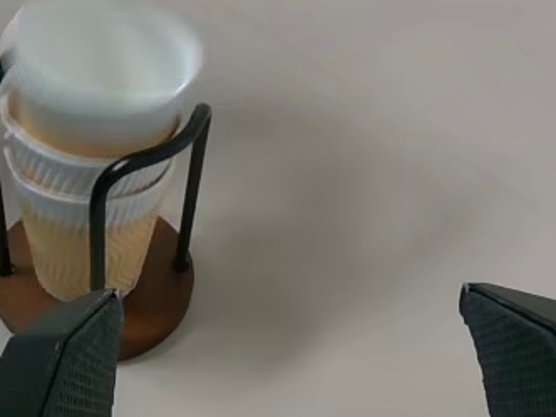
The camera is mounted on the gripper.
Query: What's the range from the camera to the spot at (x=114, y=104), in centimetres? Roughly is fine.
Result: 22 cm, roughly.
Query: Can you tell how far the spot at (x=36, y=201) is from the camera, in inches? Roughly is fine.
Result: Roughly 10 in from the viewpoint.
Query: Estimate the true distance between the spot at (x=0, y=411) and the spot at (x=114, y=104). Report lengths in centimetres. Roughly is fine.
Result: Around 17 cm, point to point.
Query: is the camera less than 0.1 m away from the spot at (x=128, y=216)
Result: no
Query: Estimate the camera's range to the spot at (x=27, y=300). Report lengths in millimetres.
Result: 309 mm.
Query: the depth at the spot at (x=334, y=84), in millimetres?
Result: The spot at (x=334, y=84) sits about 498 mm away.
